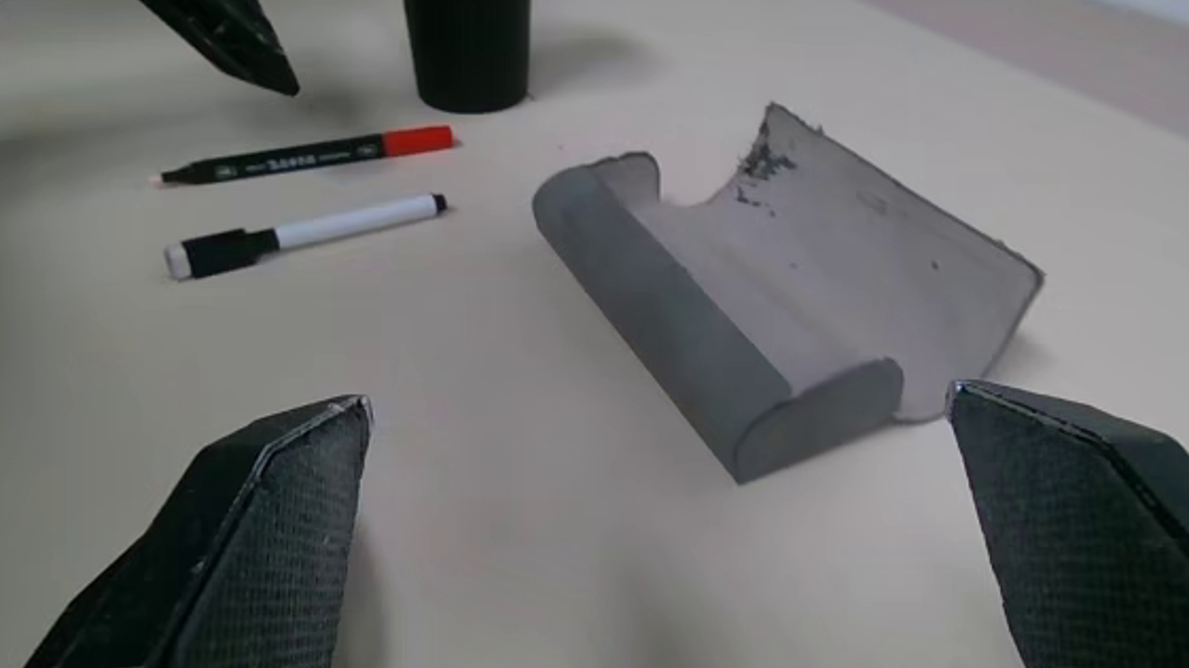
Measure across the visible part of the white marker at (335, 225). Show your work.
Real size ≈ 10.1 cm
Endpoints: (169, 265), (443, 200)
Apparent size = √((443 - 169)² + (265 - 200)²) = 282 px
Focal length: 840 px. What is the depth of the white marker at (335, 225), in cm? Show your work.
Depth = focal length · real size / apparent size = 840 · 10.1 / 282 = 30.1 cm
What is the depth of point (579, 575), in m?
0.20
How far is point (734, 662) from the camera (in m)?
0.18
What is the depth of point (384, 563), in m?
0.20
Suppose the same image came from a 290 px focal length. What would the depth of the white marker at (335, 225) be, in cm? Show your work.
Depth = focal length · real size / apparent size = 290 · 10.1 / 282 = 10.4 cm
